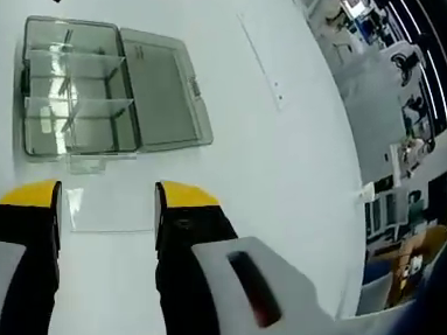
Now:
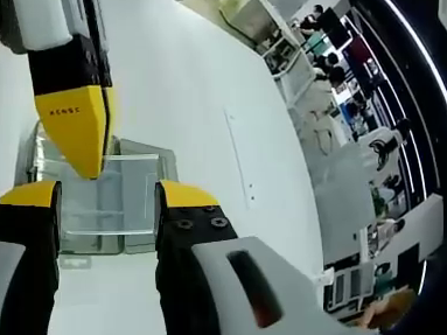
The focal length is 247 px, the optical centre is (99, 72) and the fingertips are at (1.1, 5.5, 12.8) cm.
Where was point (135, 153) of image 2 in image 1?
[142, 44]
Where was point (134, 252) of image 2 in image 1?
[153, 150]
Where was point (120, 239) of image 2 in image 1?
[137, 135]
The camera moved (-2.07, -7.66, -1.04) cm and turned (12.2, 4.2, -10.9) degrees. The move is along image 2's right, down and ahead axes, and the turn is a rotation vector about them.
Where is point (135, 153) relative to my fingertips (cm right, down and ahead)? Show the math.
In image 1: (142, 44)
Lens distortion: too large to triangulate
Depth ~ 35.1 cm
Right of the camera ~ 5.4 cm
Down from the camera ~ 12.1 cm
From the fingertips = (right, down, depth) - fingertips = (5.4, 12.1, 35.1) - (1.1, 5.5, 12.8) = (4.3, 6.6, 22.3) cm
Is that point where the fingertips would close? no
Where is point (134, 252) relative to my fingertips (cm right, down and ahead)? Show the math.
In image 1: (153, 150)
Lens distortion: too large to triangulate
Depth ~ 24.4 cm
Right of the camera ~ 4.3 cm
Down from the camera ~ 22.4 cm
From the fingertips = (right, down, depth) - fingertips = (4.3, 22.4, 24.4) - (1.1, 5.5, 12.8) = (3.2, 16.9, 11.6) cm
Is that point where the fingertips would close? no
